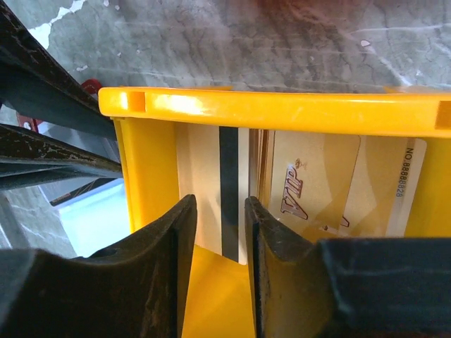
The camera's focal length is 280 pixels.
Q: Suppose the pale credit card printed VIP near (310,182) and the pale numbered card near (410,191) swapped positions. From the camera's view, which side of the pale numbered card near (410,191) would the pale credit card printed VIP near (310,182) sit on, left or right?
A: Right.
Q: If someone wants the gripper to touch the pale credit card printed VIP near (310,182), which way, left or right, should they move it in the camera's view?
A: Right.
